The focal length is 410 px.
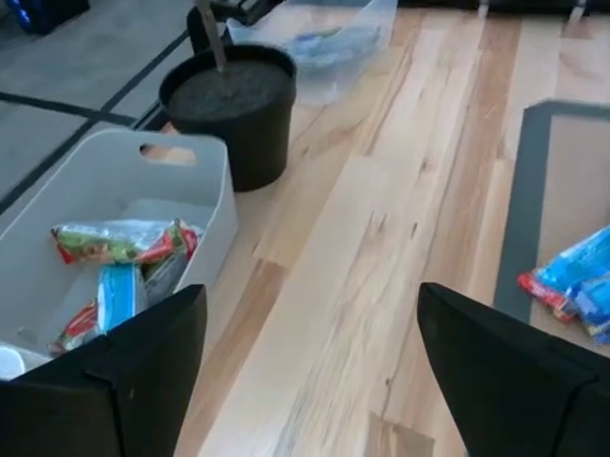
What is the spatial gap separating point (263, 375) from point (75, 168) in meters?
0.233

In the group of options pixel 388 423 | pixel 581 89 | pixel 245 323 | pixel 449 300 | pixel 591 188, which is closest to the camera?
pixel 449 300

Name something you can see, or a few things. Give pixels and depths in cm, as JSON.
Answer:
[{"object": "black plant pot", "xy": [230, 108], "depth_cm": 34.8}, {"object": "white tub", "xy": [60, 272], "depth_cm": 33.2}]

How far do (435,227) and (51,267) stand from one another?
0.321 m

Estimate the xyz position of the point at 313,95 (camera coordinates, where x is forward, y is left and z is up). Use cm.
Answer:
(49.5, -0.9, 15.9)

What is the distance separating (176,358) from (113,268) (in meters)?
0.263

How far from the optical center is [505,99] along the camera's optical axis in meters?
0.454

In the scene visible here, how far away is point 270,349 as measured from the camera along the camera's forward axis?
11.72 inches

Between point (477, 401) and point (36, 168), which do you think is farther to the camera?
point (36, 168)

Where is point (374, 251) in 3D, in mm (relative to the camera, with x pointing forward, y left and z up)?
(345, -57, -19)

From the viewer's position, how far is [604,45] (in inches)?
19.59

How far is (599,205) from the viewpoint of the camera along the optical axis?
1.160 feet

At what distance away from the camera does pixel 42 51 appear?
8.621 ft

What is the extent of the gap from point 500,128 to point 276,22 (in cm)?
38.0

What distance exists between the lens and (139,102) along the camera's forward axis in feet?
6.866

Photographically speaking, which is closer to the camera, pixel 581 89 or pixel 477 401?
pixel 477 401

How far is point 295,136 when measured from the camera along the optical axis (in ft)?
1.477

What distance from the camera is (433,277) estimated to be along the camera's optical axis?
324 millimetres
